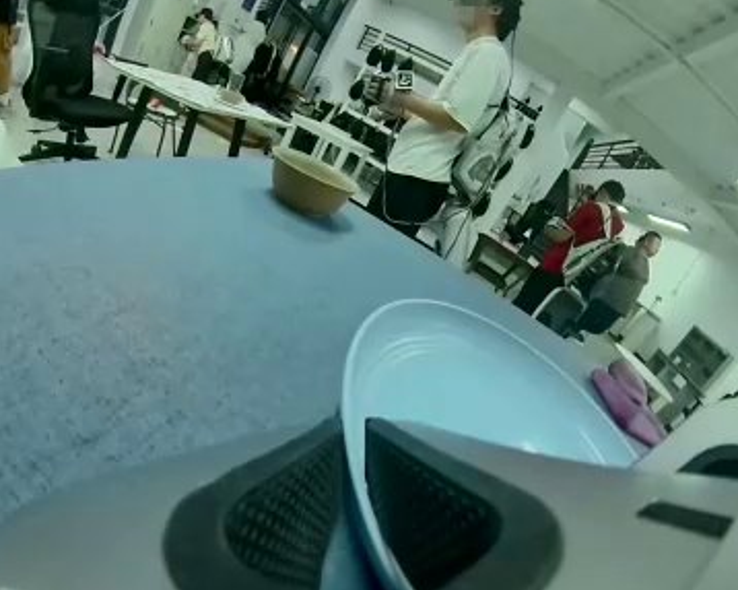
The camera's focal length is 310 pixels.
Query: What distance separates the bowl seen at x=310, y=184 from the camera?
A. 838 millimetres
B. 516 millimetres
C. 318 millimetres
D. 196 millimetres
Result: C. 318 millimetres
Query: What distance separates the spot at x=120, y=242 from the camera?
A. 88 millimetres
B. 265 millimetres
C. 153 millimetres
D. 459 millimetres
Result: C. 153 millimetres
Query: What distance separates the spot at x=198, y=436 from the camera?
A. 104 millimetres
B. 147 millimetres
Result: A. 104 millimetres
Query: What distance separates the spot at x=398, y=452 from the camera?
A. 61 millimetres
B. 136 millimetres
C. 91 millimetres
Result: C. 91 millimetres
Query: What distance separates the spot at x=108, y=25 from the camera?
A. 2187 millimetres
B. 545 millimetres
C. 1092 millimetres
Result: A. 2187 millimetres
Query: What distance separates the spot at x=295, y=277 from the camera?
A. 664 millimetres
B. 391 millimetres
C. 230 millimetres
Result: C. 230 millimetres
